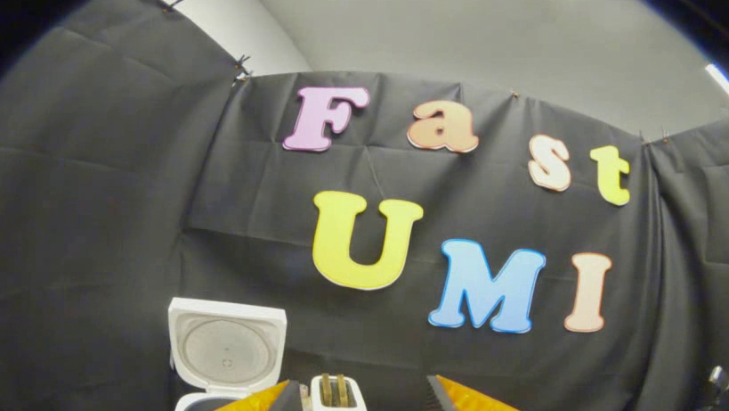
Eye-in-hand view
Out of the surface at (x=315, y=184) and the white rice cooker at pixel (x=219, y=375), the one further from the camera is the surface at (x=315, y=184).
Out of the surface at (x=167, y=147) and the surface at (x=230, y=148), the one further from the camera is the surface at (x=230, y=148).
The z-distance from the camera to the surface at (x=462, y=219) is 0.92 metres.
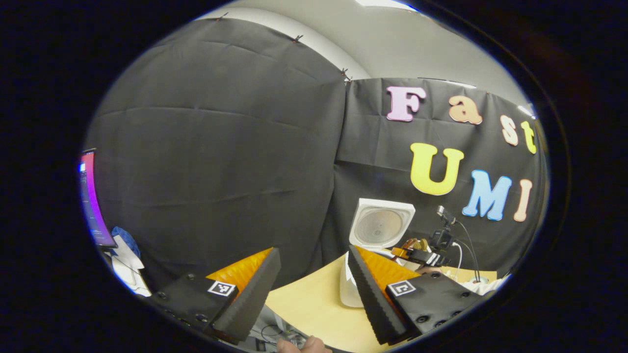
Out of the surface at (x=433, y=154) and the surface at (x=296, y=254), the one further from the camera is the surface at (x=296, y=254).
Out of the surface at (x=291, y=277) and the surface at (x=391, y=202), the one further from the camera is the surface at (x=291, y=277).
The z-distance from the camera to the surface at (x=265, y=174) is 0.76 metres.
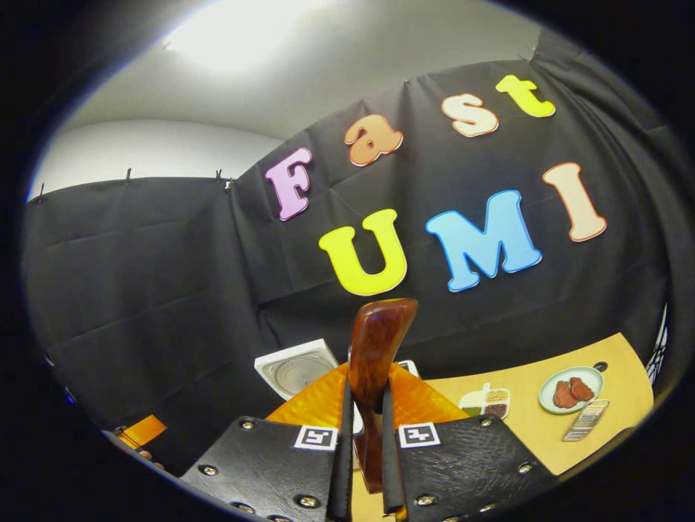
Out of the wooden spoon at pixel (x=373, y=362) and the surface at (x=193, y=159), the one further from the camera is the surface at (x=193, y=159).
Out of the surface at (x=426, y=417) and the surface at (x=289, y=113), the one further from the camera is the surface at (x=289, y=113).
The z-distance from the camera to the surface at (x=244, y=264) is 1.20 metres.
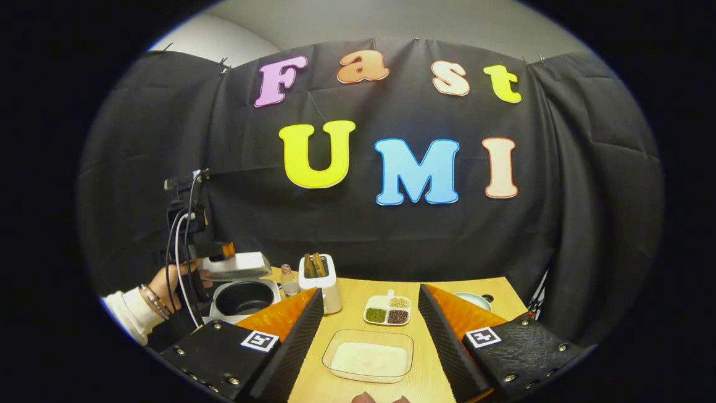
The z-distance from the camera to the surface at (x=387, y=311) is 0.58 metres.
